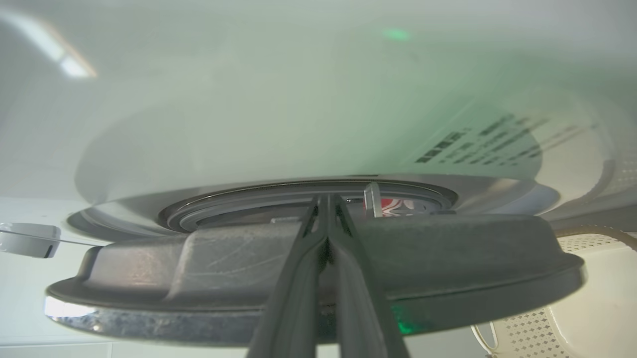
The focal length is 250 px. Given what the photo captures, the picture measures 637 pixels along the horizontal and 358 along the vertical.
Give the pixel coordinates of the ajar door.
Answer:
(447, 258)

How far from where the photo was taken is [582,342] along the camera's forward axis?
35.0 centimetres

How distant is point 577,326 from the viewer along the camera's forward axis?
1.192ft

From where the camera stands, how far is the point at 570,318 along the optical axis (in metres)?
0.374
